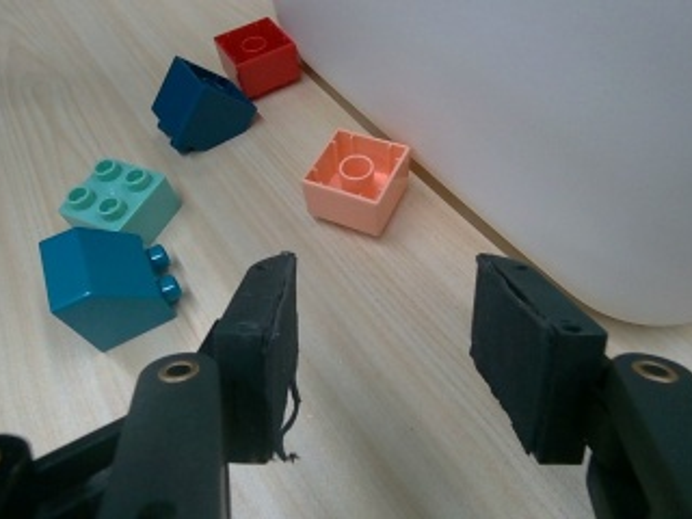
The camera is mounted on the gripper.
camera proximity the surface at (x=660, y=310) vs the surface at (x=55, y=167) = The surface at (x=660, y=310)
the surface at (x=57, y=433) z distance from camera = 0.15 m
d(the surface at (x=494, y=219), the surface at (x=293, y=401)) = 0.09 m
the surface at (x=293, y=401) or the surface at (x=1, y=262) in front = The surface at (x=293, y=401)
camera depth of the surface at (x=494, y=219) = 0.17 m
